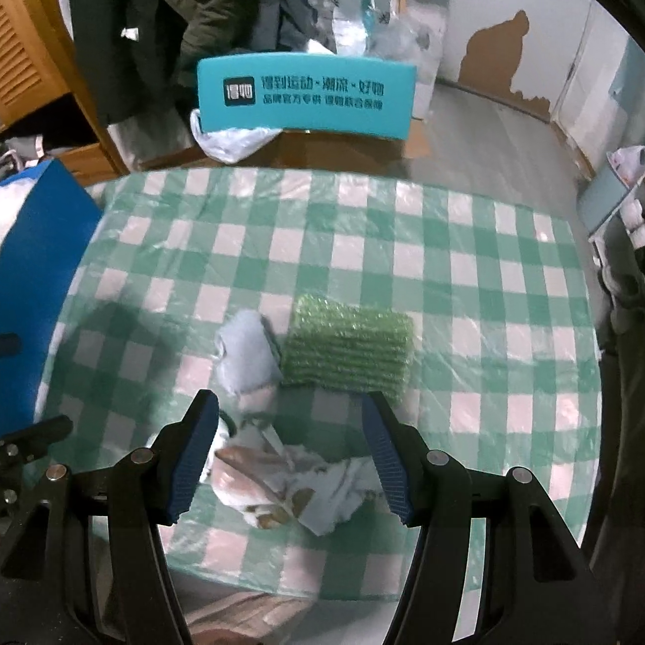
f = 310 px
Question: If you set the green scrubber at pixel column 337, row 346 next to the grey cloth at pixel column 246, row 348 on a table, which would be smaller?
1) the grey cloth
2) the green scrubber
Answer: 1

Question: Relative to the grey cloth at pixel column 246, row 348, where is the teal box at pixel column 290, row 90 along the camera's left/right, up/down and forward/back axes?
1) right by 3.1 centimeters; down by 36.8 centimeters; forward by 15.4 centimeters
2) right by 3.1 centimeters; up by 36.8 centimeters; forward by 15.4 centimeters
3) left by 3.1 centimeters; up by 36.8 centimeters; forward by 15.4 centimeters
4) left by 3.1 centimeters; down by 36.8 centimeters; forward by 15.4 centimeters
Answer: 2

Question: Within the camera frame, is the teal box at pixel column 290, row 90 situated up or down from the green scrubber at pixel column 337, row 346?
1) down
2) up
Answer: 2

Question: Destination is the teal box at pixel column 290, row 90. Moving the green scrubber at pixel column 337, row 346 there: closer to the camera or farther from the camera?
1) closer
2) farther
Answer: 2

